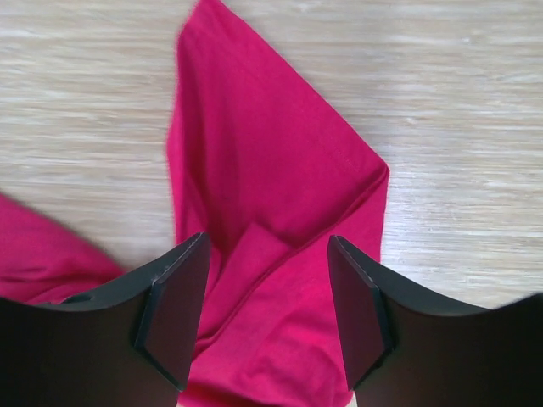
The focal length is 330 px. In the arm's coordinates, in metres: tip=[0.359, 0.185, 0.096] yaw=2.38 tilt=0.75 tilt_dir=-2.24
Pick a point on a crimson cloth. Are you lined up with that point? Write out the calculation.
Crimson cloth: at (272, 173)
Spot straight below the gripper: (278, 215)
Error right in the image ≈ -0.004 m
Error up in the image ≈ 0.028 m
Image right, in the arm's axes = (cos(yaw), sin(yaw)) = (cos(2.38), sin(2.38)) = (-0.724, 0.690)
Image up, in the arm's axes = (-sin(yaw), cos(yaw)) = (-0.690, -0.724)
Move = error right × image right + error up × image up = -0.004 × (-0.724, 0.690) + 0.028 × (-0.690, -0.724) = (-0.016, -0.023) m
Goal = tip + move = (0.359, 0.185) + (-0.016, -0.023) = (0.343, 0.162) m
Length of the move = √((-0.016)² + (-0.023)²) = 0.028 m
Lined up (within 0.02 m)? 0.028 ≥ 0.02, so no
